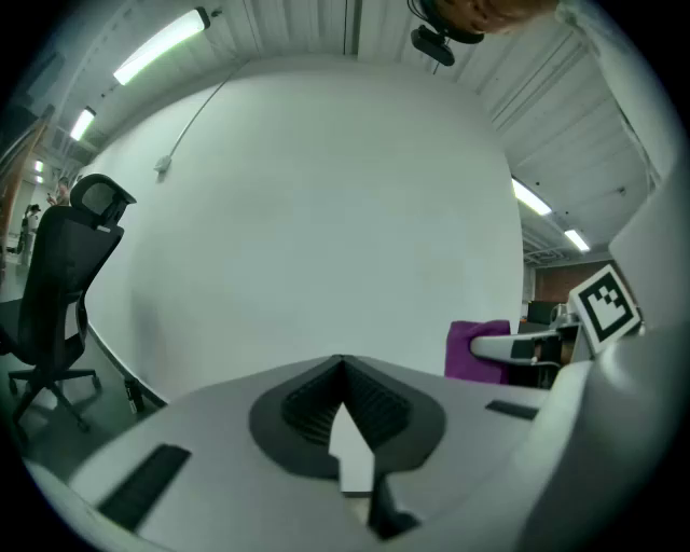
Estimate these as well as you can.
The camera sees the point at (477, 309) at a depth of 21.3 inches.
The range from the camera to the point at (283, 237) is 20.7 inches.
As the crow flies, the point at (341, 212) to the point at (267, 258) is 11.6 inches.
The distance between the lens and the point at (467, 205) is 22.7 inches.
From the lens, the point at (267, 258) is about 20.4 inches away.
